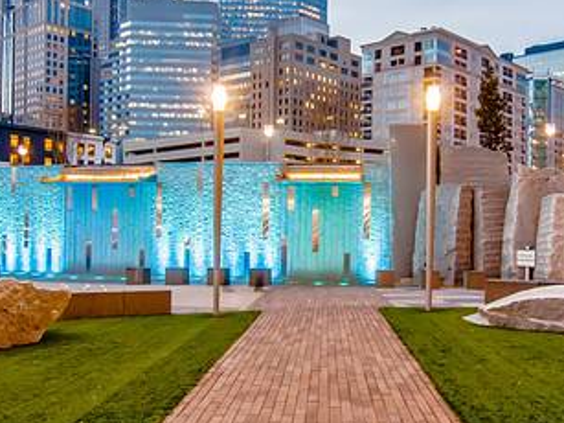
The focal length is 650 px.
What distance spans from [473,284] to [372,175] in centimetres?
612

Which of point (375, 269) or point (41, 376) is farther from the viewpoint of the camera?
point (375, 269)

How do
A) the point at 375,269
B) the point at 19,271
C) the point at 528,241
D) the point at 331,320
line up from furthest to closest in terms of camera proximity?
the point at 19,271 → the point at 375,269 → the point at 528,241 → the point at 331,320

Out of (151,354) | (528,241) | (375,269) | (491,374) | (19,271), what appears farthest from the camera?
(19,271)

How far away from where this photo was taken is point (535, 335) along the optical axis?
1116 cm

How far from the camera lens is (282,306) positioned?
56.2ft

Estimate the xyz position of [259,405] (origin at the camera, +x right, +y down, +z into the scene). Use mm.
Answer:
(-221, 2122, 7259)

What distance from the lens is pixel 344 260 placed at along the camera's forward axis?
25.5 m

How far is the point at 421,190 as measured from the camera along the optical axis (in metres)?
23.3

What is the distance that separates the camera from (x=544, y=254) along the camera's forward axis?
18.8 m

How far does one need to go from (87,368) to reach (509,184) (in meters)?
17.1

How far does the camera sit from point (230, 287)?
77.5ft

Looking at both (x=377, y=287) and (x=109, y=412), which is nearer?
(x=109, y=412)

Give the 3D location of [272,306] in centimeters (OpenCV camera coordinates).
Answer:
(-20, 247, 1724)

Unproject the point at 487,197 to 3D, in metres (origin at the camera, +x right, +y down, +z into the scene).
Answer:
(7.00, -0.46, 21.56)

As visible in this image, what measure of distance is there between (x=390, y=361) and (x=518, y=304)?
3781 millimetres

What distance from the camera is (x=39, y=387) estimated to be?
8.17m

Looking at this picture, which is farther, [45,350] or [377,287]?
[377,287]

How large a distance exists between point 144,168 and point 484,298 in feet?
50.6

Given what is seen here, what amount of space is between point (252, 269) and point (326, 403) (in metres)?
17.7

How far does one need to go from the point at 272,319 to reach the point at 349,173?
11.4m

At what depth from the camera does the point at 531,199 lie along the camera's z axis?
20.3 meters

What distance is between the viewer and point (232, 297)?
2019cm
